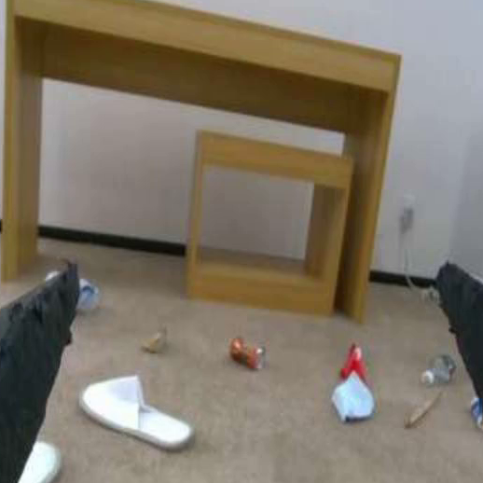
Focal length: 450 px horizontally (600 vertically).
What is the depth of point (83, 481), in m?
0.788
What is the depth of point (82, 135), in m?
2.123
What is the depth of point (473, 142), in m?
2.402
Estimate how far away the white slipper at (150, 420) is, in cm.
99.0
